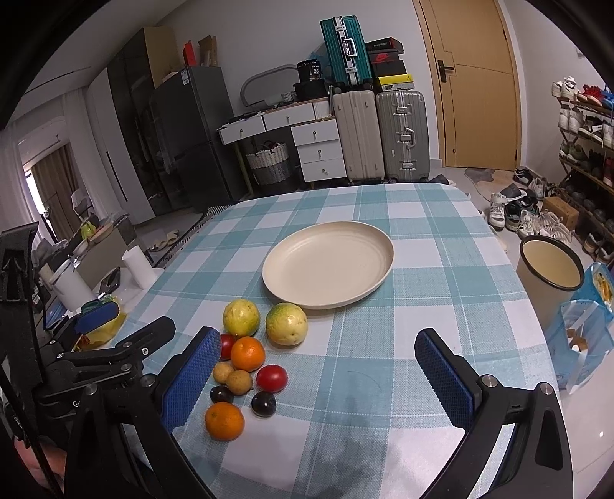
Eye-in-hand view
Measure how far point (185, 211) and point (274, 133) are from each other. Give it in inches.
53.3 in.
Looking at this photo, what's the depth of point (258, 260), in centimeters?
42.3 cm.
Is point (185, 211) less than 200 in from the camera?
Yes.
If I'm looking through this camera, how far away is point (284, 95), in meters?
1.594 m.
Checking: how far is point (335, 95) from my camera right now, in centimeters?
132.5 cm.
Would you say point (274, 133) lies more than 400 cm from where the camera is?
No.
